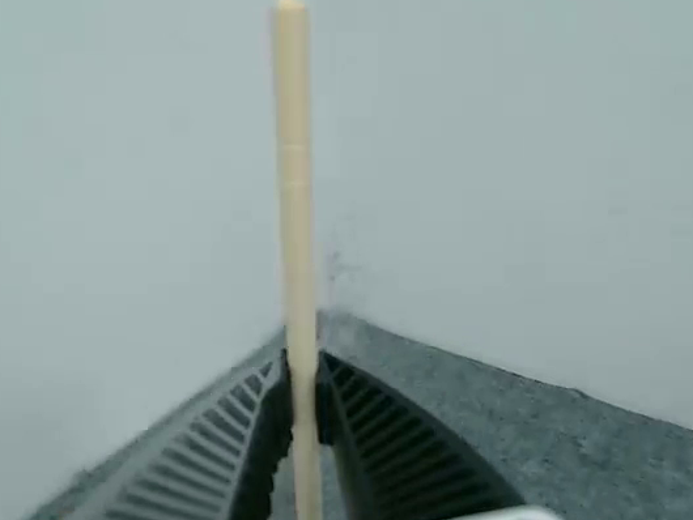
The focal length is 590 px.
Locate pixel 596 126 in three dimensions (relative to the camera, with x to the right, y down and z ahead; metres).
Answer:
(0.231, -0.123, 0.544)

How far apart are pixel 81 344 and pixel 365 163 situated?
14.23 inches

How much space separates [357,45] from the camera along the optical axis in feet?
2.07

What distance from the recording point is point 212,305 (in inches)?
22.26

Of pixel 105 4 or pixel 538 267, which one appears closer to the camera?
pixel 105 4

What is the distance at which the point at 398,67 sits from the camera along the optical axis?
61.8 centimetres

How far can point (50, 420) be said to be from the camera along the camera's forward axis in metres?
0.45

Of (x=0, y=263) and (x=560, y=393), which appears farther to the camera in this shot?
(x=560, y=393)

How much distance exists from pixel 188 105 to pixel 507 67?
0.30 meters

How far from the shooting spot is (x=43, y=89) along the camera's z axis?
40.2 centimetres

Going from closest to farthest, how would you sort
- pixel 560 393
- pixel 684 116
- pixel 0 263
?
pixel 0 263
pixel 684 116
pixel 560 393

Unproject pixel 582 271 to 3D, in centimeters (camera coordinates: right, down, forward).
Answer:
(23.9, 1.1, 59.8)

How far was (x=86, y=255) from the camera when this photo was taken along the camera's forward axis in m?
0.45

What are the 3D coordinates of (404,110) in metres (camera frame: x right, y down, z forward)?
(0.062, -0.160, 0.631)

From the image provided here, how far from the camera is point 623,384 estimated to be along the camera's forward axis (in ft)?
2.04

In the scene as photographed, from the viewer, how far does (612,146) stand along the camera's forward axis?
0.54 m

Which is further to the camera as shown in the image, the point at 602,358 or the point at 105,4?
the point at 602,358

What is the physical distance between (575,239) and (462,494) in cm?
55.3

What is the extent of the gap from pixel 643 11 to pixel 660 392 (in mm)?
367

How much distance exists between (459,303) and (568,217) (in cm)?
16.2

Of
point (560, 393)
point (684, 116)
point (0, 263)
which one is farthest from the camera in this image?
point (560, 393)

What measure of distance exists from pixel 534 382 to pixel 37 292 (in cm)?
51.5

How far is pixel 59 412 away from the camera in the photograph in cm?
45.2
